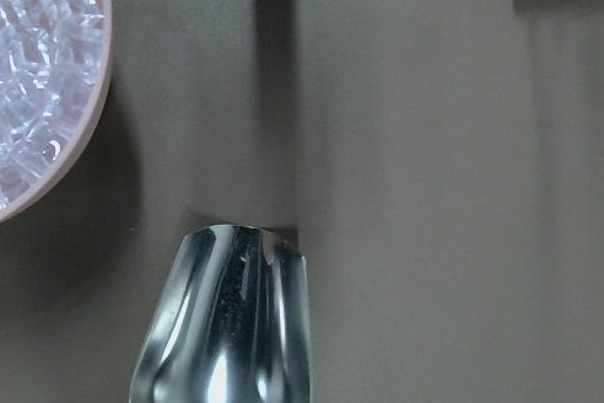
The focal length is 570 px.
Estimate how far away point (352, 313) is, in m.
0.343
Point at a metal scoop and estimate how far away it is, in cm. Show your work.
Position in the image: (221, 379)
Opposite edges: (130, 397), (309, 397)
Size in pixels = 309 - 130 = 179 px
True size: about 9.9 cm
Distance from the camera = focal length * true size / size in pixels = 570 * 9.9 / 179 = 31.5 cm
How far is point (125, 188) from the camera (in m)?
0.337
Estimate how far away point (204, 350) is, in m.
0.314
